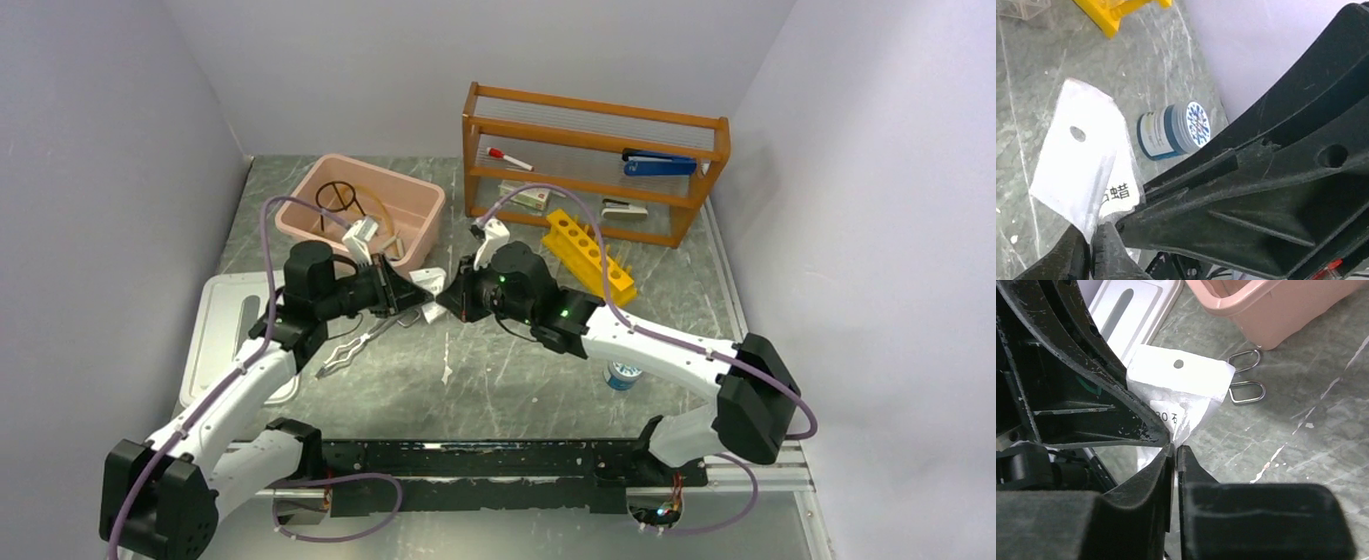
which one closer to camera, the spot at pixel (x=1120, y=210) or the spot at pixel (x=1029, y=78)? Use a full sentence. The spot at pixel (x=1120, y=210) and the spot at pixel (x=1029, y=78) differ in depth, and the closer of them is the spot at pixel (x=1120, y=210).
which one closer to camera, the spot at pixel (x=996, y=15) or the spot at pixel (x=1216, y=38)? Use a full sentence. The spot at pixel (x=996, y=15) and the spot at pixel (x=1216, y=38) differ in depth, and the closer of them is the spot at pixel (x=996, y=15).
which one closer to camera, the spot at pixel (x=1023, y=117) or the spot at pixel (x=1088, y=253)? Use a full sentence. The spot at pixel (x=1023, y=117) and the spot at pixel (x=1088, y=253) differ in depth, and the closer of them is the spot at pixel (x=1088, y=253).
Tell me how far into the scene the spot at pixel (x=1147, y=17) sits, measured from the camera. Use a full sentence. The camera depth at the spot at pixel (x=1147, y=17) is 609 mm.
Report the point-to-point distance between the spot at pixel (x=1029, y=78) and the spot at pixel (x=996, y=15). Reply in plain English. Straight-line distance, the spot at pixel (x=1029, y=78) to the spot at pixel (x=996, y=15): 63 mm.
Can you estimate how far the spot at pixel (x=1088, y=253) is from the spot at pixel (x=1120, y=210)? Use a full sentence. The vector from the spot at pixel (x=1120, y=210) to the spot at pixel (x=1088, y=253) has a length of 35 mm.
